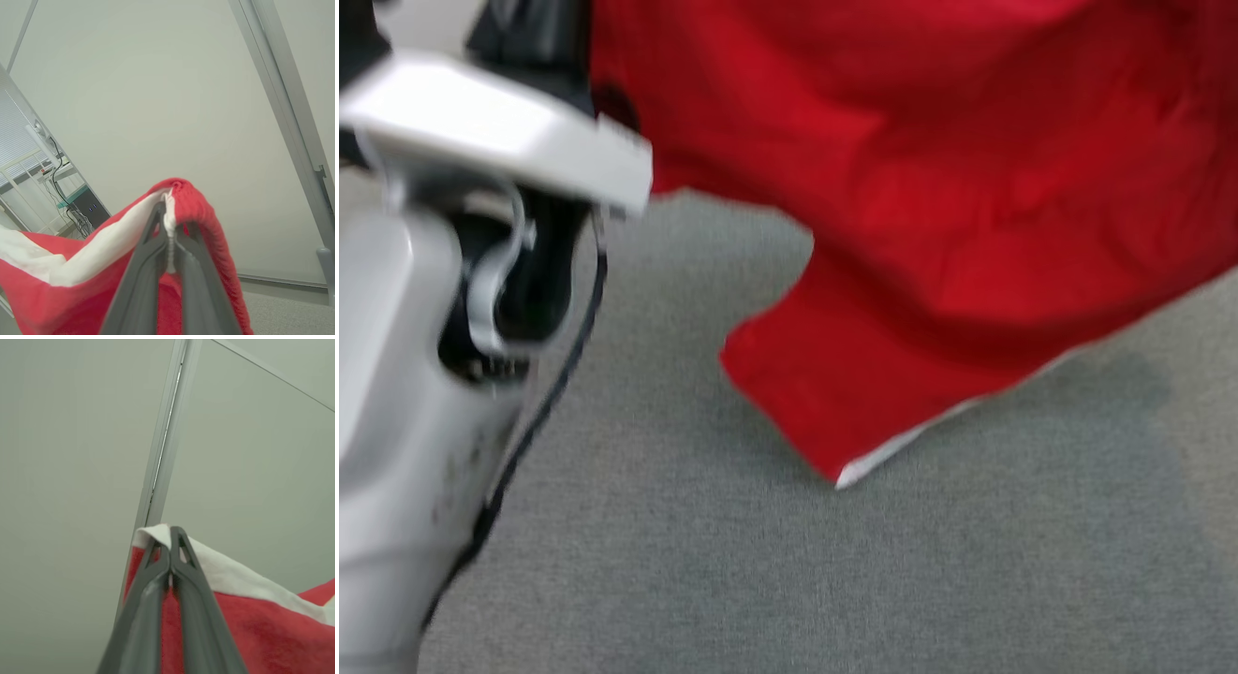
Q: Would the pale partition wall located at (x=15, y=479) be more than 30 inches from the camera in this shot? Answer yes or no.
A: No.
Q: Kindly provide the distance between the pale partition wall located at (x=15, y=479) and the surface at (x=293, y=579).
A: Around 40.5 inches.
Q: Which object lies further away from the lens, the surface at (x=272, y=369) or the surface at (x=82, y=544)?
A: The surface at (x=272, y=369).
